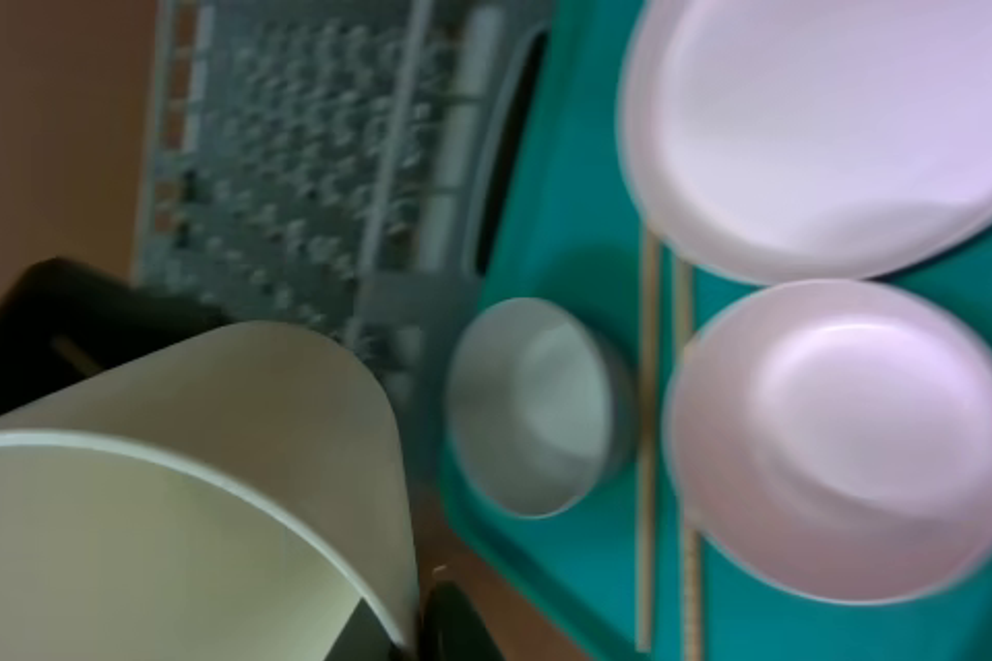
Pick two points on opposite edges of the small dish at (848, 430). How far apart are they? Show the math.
True span ≈ 11.6 cm
Edge pixels: (848, 281), (848, 602)
Apparent span = 602 - 281 = 321 px
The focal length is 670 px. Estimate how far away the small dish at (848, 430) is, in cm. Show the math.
Depth = focal length · true span / apparent span = 670 · 11.6 / 321 = 24.2 cm
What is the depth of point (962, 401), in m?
0.236
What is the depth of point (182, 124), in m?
0.831
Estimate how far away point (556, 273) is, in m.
0.406
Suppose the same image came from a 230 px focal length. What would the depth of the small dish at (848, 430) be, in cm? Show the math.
Depth = focal length · true span / apparent span = 230 · 11.6 / 321 = 8.3 cm
